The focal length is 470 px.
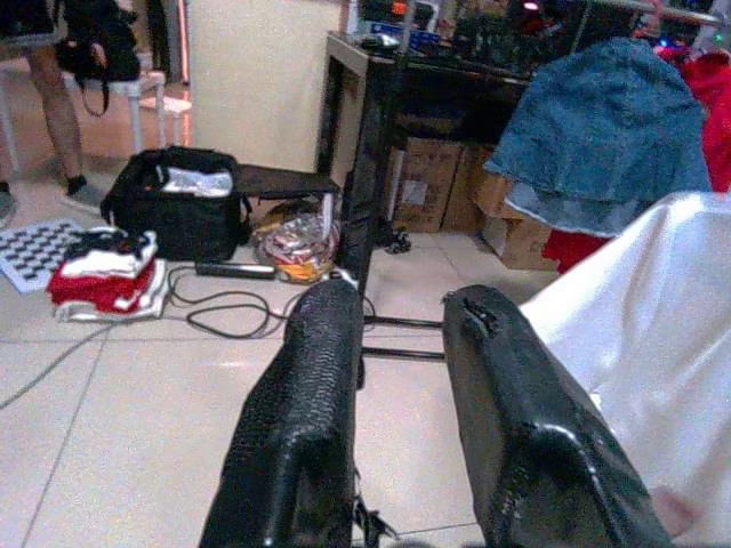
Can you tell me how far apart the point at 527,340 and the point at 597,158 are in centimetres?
106.6

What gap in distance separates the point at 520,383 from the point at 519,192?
1.135 m

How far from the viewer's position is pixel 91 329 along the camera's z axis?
1.176 m

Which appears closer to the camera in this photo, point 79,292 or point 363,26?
point 79,292

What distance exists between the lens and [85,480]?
0.855 metres

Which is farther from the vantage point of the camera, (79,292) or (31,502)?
(79,292)

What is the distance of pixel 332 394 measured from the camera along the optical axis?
0.065 meters

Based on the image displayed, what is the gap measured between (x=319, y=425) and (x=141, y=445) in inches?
40.70

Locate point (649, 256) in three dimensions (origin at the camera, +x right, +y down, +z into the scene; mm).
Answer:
(191, -12, 317)

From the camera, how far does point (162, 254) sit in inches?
56.78

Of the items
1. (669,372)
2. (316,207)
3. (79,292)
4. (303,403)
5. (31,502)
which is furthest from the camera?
(316,207)

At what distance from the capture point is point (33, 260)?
1384mm

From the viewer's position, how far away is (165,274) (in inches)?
52.29

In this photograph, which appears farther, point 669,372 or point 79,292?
point 79,292

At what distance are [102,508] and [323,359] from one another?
0.972m

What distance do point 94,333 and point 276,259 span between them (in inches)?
21.17

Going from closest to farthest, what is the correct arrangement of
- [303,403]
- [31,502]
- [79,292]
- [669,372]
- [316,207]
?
1. [303,403]
2. [669,372]
3. [31,502]
4. [79,292]
5. [316,207]

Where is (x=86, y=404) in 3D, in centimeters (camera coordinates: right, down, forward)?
(-61.8, 28.3, 99.1)

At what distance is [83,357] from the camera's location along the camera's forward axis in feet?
3.603

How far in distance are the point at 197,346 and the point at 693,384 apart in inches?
43.55

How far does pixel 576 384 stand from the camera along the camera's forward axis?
73 millimetres

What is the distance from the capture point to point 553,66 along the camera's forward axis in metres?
1.040

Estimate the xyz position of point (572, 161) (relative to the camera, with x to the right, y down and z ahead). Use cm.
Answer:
(44.6, -25.0, 102.5)
